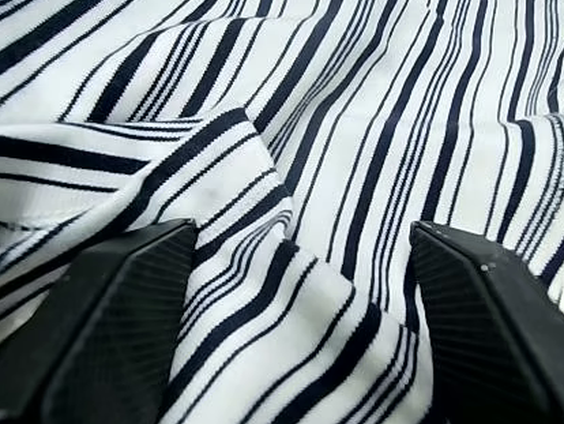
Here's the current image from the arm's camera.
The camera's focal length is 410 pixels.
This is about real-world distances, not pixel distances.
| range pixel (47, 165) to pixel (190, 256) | 1.3 in |
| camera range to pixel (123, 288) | 2.6 in |
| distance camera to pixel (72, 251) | 3.4 in |
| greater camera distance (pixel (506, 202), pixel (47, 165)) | pixel (506, 202) |
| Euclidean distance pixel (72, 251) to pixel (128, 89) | 1.7 in |
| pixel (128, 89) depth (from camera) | 4.1 in |
